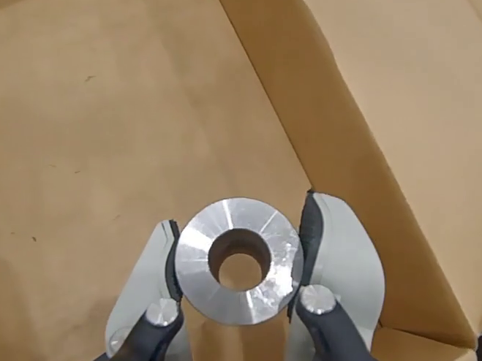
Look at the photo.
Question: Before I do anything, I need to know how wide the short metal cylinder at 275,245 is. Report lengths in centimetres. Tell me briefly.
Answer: Around 3.9 cm, I'd say.

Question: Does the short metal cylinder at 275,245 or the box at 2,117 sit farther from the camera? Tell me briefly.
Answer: My answer is the box.

